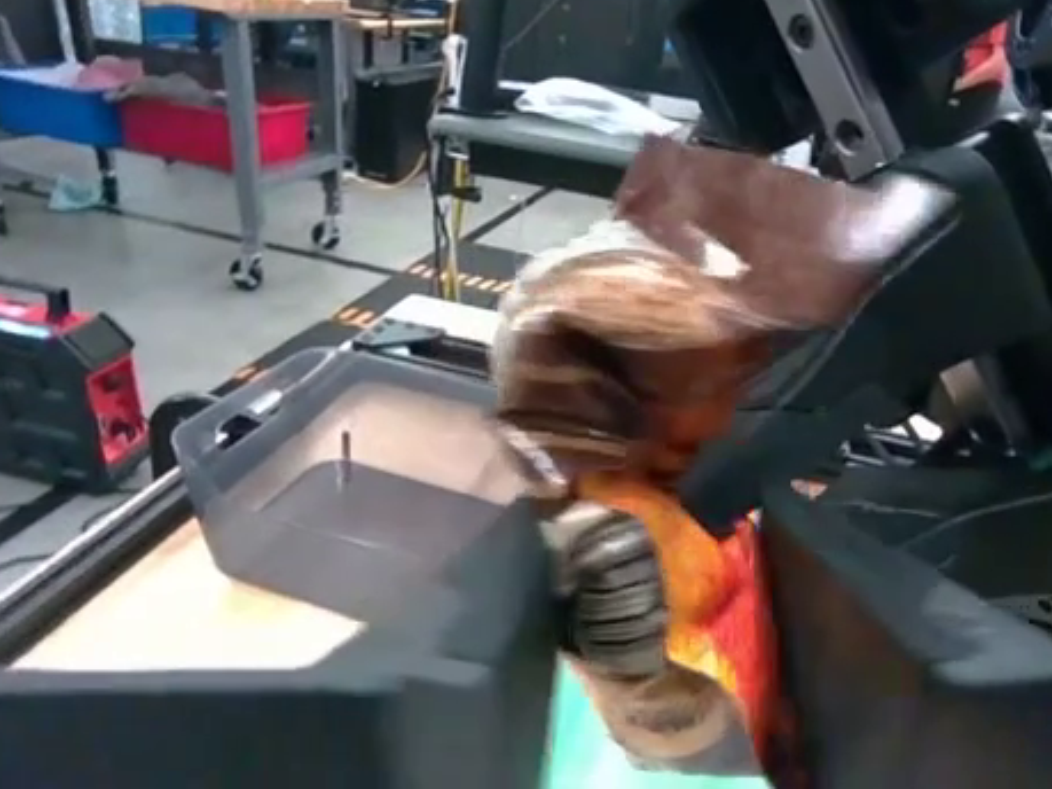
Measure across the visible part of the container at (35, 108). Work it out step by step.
True span ~ 25.9 cm
Opposite edges: (45, 136), (54, 68)
Span in the image = sqrt((54 - 45)**2 + (136 - 68)**2) = 69 px
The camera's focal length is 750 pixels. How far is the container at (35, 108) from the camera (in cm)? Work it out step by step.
Depth = focal length * true span / span in the image = 750 * 25.9 / 69 = 281.5 cm
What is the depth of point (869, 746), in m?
0.071
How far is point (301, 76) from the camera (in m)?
3.121
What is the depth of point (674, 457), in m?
0.105
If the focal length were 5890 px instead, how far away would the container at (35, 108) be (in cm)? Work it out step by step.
Depth = focal length * true span / span in the image = 5890 * 25.9 / 69 = 2210.9 cm
